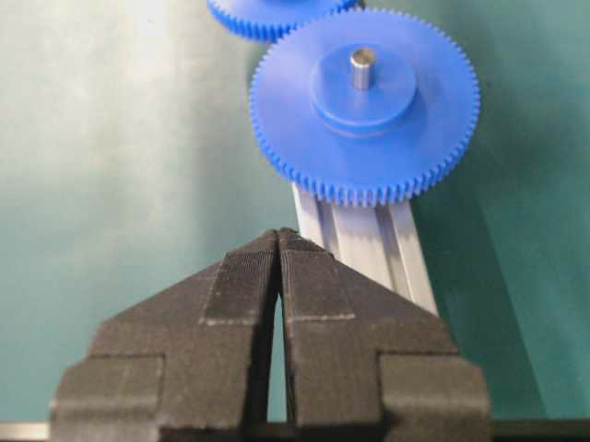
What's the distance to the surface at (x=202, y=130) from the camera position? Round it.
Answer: 0.38 metres
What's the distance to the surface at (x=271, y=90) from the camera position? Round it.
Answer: 0.32 metres
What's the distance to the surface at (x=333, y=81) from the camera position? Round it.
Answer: 0.31 metres
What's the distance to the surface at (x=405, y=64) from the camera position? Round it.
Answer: 0.31 metres
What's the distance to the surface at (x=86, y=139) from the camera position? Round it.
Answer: 0.38 metres
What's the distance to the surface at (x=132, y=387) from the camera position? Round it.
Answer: 0.08 metres
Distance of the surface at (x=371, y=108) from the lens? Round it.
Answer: 0.30 metres
